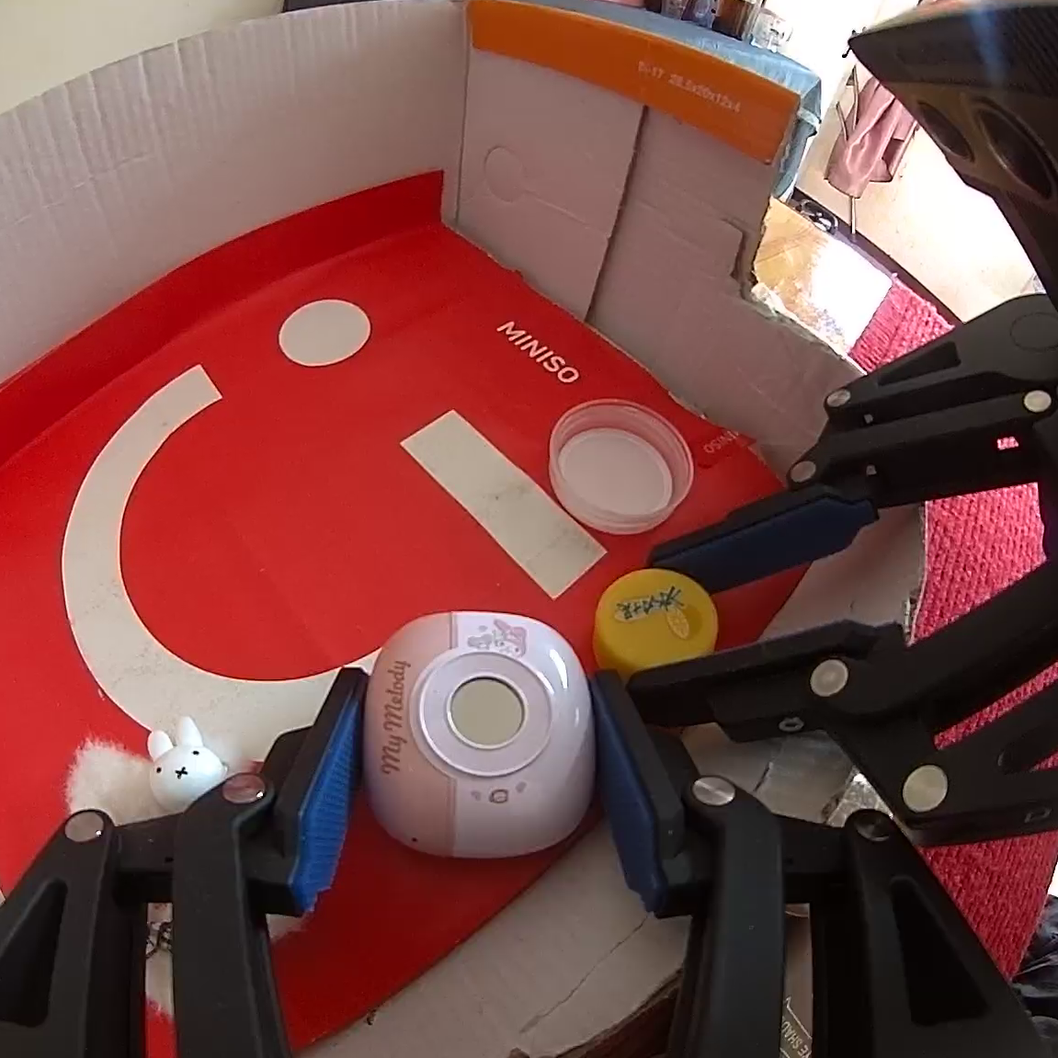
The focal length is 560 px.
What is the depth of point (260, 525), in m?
0.15
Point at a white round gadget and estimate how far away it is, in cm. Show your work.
Position in the image: (479, 735)
Opposite edges: (365, 734), (593, 734)
Span in the image = 593 - 365 = 228 px
Real span: about 4.2 cm
Distance = focal length * real span / span in the image = 560 * 4.2 / 228 = 10.3 cm
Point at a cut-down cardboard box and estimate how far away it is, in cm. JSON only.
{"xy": [602, 158], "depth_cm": 14.9}
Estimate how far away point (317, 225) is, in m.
0.18
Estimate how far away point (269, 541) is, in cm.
14.3
